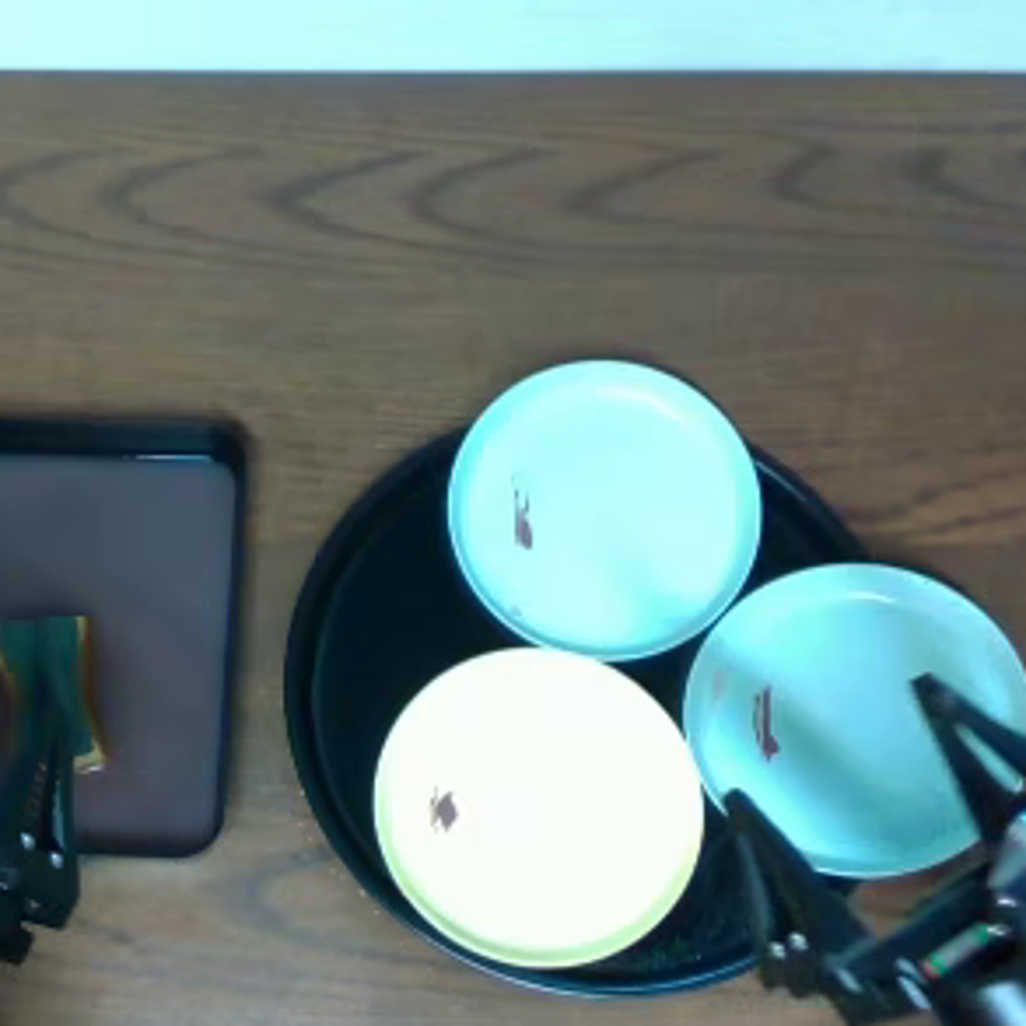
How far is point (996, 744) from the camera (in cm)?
62.4
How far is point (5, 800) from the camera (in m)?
0.62
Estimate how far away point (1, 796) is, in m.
0.62
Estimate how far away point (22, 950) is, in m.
0.64
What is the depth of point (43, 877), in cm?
63.6
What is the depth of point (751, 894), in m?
0.62
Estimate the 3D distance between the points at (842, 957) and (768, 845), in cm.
5.2
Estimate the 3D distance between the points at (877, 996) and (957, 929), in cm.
5.5
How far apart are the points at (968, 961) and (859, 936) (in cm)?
4.1
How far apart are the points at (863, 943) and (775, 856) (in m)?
0.05
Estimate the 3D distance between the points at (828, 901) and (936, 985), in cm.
4.6
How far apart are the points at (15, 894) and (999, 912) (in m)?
0.36
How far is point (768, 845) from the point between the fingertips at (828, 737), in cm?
6.2
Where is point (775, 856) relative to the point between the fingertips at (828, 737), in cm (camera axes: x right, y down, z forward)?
-3.2, 4.2, -3.8
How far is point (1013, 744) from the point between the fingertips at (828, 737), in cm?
6.8
